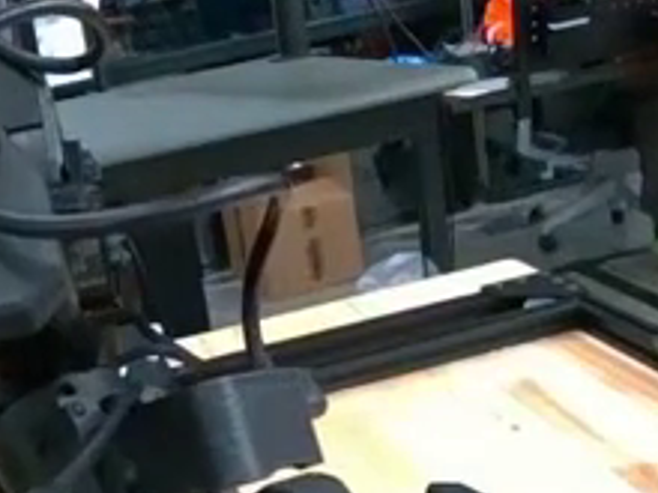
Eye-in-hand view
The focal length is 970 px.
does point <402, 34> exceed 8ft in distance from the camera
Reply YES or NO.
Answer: YES.
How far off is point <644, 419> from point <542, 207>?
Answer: Roughly 10ft.
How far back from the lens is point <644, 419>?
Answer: Roughly 2ft.
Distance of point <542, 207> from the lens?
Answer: Roughly 12ft.
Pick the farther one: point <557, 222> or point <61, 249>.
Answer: Point <557, 222>.
